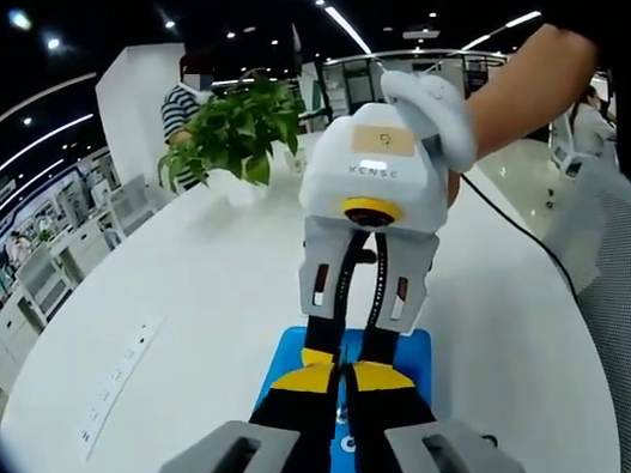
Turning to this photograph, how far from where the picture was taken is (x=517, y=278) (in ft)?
0.783

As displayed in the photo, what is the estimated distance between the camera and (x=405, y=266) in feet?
0.478

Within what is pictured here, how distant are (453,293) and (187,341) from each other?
1.125ft

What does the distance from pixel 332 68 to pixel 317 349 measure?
6.604 meters

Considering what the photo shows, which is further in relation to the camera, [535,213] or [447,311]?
[535,213]

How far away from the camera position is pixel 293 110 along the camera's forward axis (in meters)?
0.552

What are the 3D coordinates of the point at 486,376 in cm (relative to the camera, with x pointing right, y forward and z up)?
(15.0, 16.1, -12.4)

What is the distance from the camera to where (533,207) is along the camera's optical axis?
165.7cm

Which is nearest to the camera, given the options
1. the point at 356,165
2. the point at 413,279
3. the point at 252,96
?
the point at 356,165

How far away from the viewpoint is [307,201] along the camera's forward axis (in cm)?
11.9

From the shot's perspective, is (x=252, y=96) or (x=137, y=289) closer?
(x=137, y=289)

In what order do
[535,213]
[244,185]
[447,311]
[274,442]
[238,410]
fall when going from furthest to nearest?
[535,213] > [244,185] > [447,311] > [238,410] > [274,442]

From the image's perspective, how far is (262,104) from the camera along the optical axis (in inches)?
20.68

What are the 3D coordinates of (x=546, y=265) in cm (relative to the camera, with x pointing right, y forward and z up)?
(31.3, 23.6, -3.5)

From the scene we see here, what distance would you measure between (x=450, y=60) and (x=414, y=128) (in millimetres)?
6526

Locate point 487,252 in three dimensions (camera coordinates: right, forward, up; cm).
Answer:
(24.1, 29.5, -1.9)

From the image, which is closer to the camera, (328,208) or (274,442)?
(274,442)

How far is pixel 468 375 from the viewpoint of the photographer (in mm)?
169

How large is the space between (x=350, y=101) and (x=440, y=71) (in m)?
2.357

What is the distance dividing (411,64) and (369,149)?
645.1cm

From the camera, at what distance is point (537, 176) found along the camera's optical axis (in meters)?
2.152

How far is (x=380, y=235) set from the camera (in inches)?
6.08

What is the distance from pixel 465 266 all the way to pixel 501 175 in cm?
293.7
